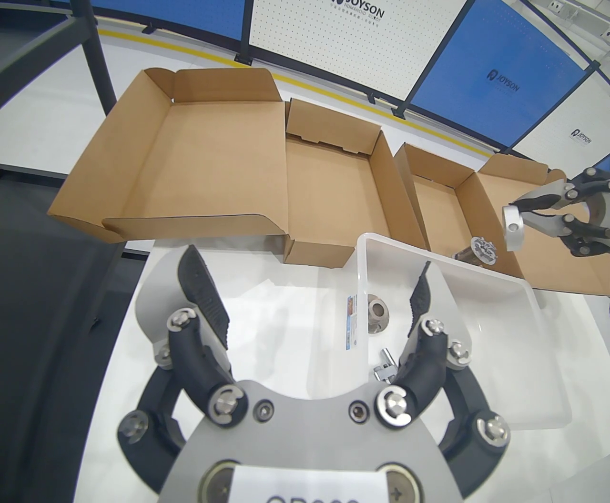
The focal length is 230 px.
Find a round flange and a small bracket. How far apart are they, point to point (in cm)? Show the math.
Round flange: pixel (379, 313), depth ≈ 33.2 cm
Small bracket: pixel (386, 363), depth ≈ 30.8 cm
Difference in the image plane ≈ 6.4 cm
Depth difference = 33.2 − 30.8 = 2.4 cm
Distance = √(difference in the image plane² + depth difference²) = √(6.4² + 2.4²) = 6.8 cm
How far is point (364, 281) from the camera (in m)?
0.250
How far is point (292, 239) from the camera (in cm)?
29.1
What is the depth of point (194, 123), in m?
0.388
